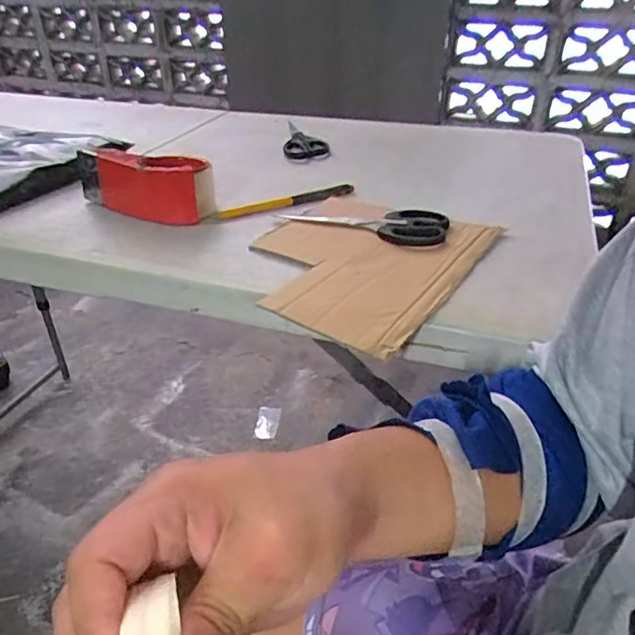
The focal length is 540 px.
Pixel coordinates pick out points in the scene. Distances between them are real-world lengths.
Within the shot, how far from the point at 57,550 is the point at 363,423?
2.471ft

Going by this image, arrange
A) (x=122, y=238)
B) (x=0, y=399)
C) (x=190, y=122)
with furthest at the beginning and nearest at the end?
(x=0, y=399) → (x=190, y=122) → (x=122, y=238)

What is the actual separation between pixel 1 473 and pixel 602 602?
138.6cm

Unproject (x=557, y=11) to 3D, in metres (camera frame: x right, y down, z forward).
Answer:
(0.952, -1.214, 2.161)

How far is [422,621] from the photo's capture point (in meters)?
0.40

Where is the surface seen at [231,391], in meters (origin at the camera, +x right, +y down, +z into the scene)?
(-0.249, 0.214, 1.576)

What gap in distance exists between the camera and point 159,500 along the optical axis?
202 mm

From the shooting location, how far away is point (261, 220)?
595mm

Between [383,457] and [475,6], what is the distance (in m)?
2.49

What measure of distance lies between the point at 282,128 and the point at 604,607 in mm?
845

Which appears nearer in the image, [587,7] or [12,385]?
[12,385]

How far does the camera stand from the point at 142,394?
5.233ft

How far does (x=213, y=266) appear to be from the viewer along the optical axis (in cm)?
50.2

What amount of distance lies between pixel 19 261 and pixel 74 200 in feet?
0.46

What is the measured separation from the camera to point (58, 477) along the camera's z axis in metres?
1.32

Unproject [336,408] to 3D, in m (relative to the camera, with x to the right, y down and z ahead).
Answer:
(0.051, 0.249, 1.486)

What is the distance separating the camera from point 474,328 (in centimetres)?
41.2

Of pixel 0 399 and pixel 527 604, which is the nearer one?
pixel 527 604

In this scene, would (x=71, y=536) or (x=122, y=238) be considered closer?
(x=122, y=238)

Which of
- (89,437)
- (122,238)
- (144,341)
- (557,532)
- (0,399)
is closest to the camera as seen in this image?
(557,532)

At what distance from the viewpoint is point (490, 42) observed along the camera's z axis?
2.42 meters

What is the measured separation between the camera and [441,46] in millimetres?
2378

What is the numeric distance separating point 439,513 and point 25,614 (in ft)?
3.50
